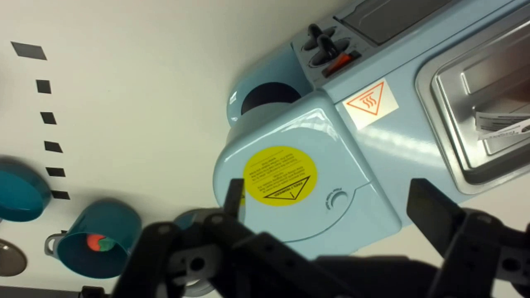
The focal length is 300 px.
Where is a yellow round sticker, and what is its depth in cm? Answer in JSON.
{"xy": [280, 169], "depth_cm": 26.0}
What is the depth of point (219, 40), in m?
0.397
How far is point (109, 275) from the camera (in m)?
0.525
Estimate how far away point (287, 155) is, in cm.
25.2
